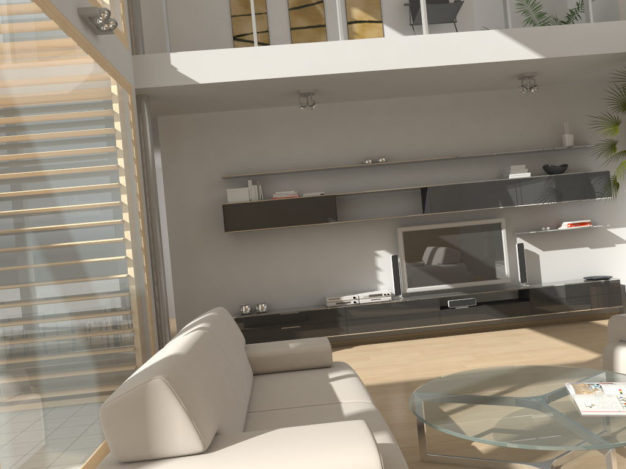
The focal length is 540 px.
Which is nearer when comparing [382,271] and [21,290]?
[21,290]

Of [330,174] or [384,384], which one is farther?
[330,174]

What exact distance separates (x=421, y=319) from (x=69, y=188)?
3.90 m

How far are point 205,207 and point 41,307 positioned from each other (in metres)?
3.42

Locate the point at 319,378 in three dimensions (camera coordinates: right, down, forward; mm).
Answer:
(36, 816, 3059)

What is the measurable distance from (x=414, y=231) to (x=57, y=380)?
417 centimetres

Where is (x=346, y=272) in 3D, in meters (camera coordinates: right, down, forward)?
(0.38, 0.43, 6.07)

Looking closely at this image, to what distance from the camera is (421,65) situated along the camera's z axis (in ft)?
16.5

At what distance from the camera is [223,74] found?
4910 mm

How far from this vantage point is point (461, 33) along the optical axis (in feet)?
16.6

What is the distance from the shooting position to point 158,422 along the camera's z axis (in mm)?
1693

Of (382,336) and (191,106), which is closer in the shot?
(191,106)

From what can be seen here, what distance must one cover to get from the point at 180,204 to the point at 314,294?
178 centimetres

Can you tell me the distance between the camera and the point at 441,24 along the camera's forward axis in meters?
6.15

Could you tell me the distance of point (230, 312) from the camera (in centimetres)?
599

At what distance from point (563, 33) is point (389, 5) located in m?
1.94

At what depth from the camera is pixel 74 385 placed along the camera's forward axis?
2.93 meters

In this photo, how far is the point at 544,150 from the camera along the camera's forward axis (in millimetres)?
6053

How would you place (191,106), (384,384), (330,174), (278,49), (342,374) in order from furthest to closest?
(330,174) → (191,106) → (278,49) → (384,384) → (342,374)

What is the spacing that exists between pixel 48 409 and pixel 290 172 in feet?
12.4

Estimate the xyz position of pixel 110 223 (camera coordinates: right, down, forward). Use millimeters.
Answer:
(-1423, -79, 3808)

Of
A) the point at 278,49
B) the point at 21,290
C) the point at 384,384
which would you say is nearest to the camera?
the point at 21,290

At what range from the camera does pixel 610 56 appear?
5.24 metres
